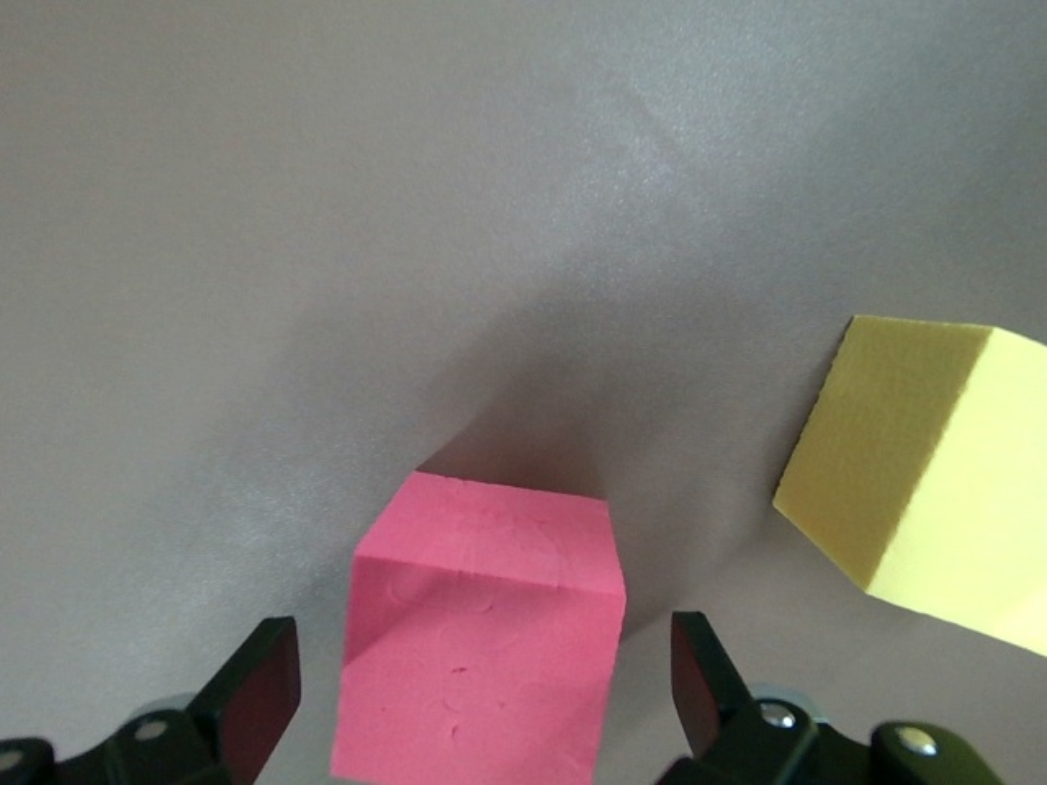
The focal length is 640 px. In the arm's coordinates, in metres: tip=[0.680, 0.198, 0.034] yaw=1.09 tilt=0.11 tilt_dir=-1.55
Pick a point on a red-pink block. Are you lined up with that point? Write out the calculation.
Red-pink block: at (481, 646)
Spot straight below the gripper: (485, 625)
Error right in the image: about 0.003 m
Error up in the image: about 0.007 m (measured in the arm's xy plane; from this camera angle, the point appears below the landing spot)
Image right, in the arm's axes = (cos(yaw), sin(yaw)) = (cos(1.09), sin(1.09)) = (0.462, 0.887)
Image up, in the arm's axes = (-sin(yaw), cos(yaw)) = (-0.887, 0.462)
Move = error right * image right + error up * image up = 0.003 * (0.462, 0.887) + 0.007 * (-0.887, 0.462) = (-0.005, 0.006) m
New position = tip + move = (0.680, 0.198) + (-0.005, 0.006) = (0.675, 0.204) m
Length of the move = sqrt((-0.005)^2 + 0.006^2) = 0.008 m
Lined up (within 0.02 m)? 0.008 < 0.02, so yes
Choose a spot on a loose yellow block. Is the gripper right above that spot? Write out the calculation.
Loose yellow block: at (918, 481)
Spot straight below the gripper: (485, 625)
Error right in the image: about 0.094 m
Error up in the image: about 0.046 m
Image right, in the arm's axes = (cos(yaw), sin(yaw)) = (cos(1.09), sin(1.09)) = (0.462, 0.887)
Image up, in the arm's axes = (-sin(yaw), cos(yaw)) = (-0.887, 0.462)
Move = error right * image right + error up * image up = 0.094 * (0.462, 0.887) + 0.046 * (-0.887, 0.462) = (0.003, 0.105) m
New position = tip + move = (0.680, 0.198) + (0.003, 0.105) = (0.683, 0.303) m
Length of the move = sqrt(0.003^2 + 0.105^2) = 0.105 m
Lined up (within 0.02 m)? 0.105 >= 0.02, so no
